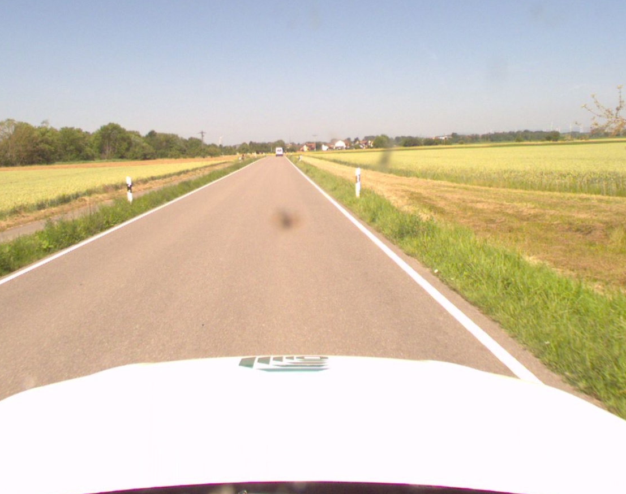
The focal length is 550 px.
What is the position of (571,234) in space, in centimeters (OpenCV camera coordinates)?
(591, -34, 1331)

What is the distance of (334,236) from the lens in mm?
9875

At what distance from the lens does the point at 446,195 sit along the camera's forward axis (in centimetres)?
2284

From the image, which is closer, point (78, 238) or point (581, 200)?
point (78, 238)

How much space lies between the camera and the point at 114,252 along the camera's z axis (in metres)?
9.14

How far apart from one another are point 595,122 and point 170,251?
28.1 feet

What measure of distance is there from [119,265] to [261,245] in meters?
2.31

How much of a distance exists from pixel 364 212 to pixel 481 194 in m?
12.3

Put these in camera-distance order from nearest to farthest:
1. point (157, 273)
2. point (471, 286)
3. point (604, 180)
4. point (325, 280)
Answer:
point (471, 286), point (325, 280), point (157, 273), point (604, 180)

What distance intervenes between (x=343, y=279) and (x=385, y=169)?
38.4m

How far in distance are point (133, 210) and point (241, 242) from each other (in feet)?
23.1

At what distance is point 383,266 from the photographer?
7.39m

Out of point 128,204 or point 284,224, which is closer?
point 284,224

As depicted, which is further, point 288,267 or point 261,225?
point 261,225

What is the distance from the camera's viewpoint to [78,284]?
688 centimetres

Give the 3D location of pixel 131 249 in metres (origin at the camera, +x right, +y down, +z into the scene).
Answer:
(-3.12, 0.04, 9.27)

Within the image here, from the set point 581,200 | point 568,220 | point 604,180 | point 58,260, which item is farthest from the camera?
point 604,180

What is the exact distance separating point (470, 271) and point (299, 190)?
1540cm

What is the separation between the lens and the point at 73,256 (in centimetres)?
908

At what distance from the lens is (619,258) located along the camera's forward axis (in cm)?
1035

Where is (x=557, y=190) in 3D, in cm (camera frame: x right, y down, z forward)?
(980, -238, 2295)

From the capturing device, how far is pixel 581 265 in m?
9.74

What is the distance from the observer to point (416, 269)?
7257 millimetres
